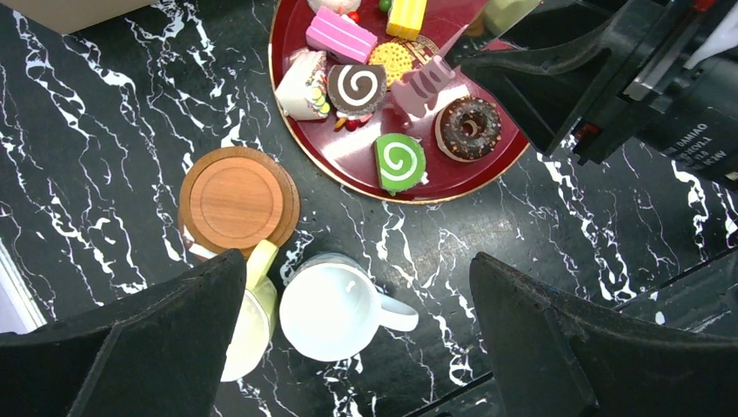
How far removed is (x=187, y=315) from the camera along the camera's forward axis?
3.91 inches

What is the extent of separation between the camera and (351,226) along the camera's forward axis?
16.32 inches

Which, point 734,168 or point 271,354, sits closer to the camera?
point 734,168

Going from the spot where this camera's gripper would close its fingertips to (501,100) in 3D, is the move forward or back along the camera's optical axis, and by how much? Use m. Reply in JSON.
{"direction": "forward", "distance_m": 0.078}

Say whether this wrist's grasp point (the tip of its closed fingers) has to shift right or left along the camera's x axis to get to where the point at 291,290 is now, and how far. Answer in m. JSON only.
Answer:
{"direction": "left", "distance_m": 0.059}

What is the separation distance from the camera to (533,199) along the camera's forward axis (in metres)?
0.431

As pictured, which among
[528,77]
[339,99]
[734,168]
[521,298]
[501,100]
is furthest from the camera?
[339,99]

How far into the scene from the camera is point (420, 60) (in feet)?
1.348

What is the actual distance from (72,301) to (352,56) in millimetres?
388

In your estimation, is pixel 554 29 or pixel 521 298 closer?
pixel 521 298

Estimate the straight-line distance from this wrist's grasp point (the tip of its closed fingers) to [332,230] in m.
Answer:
0.265

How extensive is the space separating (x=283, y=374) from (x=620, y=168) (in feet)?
1.494

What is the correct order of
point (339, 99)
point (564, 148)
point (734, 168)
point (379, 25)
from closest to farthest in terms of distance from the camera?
point (734, 168), point (339, 99), point (379, 25), point (564, 148)

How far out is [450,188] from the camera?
415 mm

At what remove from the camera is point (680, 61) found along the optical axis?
0.426 ft

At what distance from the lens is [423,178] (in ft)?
1.305

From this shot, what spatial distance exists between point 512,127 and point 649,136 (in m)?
0.265

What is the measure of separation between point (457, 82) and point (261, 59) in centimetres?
21.3

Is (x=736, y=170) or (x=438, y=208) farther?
(x=438, y=208)

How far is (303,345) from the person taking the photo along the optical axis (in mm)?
326

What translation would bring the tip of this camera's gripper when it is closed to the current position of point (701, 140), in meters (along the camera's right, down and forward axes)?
(0.142, -0.047, 0.004)

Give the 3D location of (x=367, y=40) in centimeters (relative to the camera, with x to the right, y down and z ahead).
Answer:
(0.6, -17.2, 37.6)

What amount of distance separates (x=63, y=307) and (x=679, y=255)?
703 millimetres

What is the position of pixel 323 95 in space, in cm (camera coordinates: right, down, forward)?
(-3.8, -11.5, 36.9)

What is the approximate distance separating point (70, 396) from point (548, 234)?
45.8 cm

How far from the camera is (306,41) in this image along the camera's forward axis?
1.261 ft

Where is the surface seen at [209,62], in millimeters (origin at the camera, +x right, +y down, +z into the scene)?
(-161, -159, 395)
